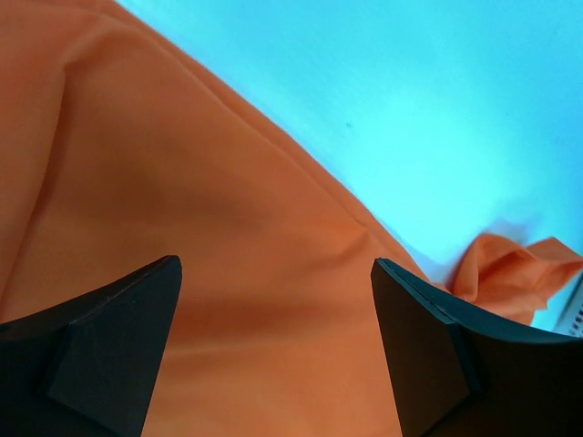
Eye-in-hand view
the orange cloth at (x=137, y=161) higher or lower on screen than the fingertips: higher
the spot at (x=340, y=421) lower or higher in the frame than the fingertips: lower
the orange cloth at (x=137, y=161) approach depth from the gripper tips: 1 in
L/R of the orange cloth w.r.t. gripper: left
